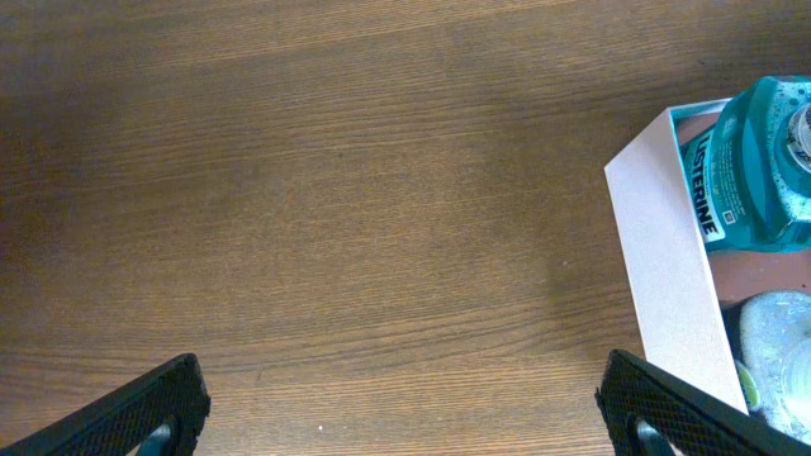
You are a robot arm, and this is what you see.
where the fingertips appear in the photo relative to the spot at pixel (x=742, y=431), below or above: above
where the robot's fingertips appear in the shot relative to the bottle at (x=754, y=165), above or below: below
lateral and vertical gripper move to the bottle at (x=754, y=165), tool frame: right 15.0 cm / up 2.0 cm
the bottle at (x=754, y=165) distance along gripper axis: 9.8 cm
